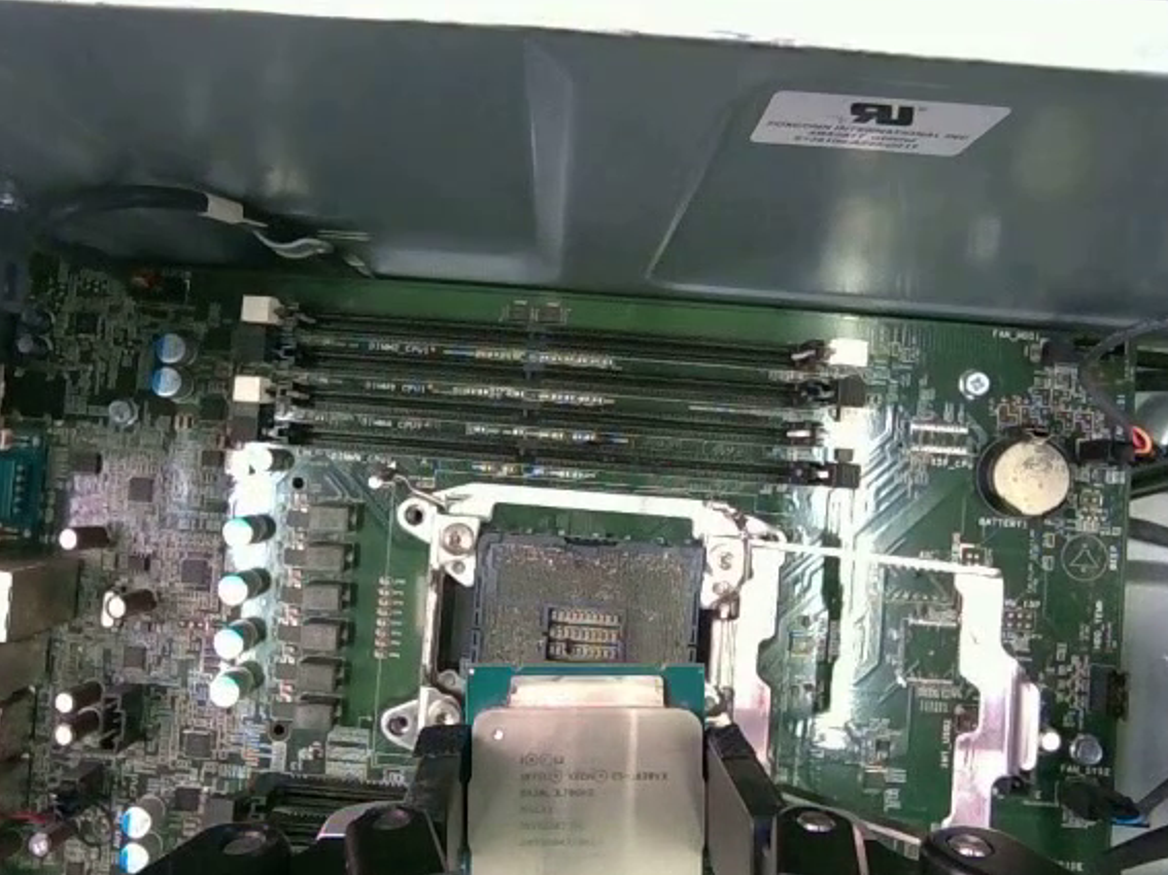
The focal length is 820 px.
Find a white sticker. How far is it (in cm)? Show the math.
Location: (932, 128)
Opposite edges: (762, 116), (986, 132)
Span in pixels = √((986 - 762)² + (132 - 116)²) = 225 px
Actual span ≈ 3.0 cm
Depth = focal length × actual span / span in pixels = 820 × 3.0 / 225 = 10.9 cm
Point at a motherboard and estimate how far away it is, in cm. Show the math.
Location: (330, 491)
Opposite edges: (80, 589), (1122, 609)
Span in pixels = √((1122 - 80)² + (609 - 589)²) = 1042 px
Actual span ≈ 28.0 cm
Depth = focal length × actual span / span in pixels = 820 × 28.0 / 1042 = 22.0 cm
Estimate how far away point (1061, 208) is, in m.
0.14
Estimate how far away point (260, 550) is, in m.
0.22
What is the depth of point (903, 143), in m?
0.12
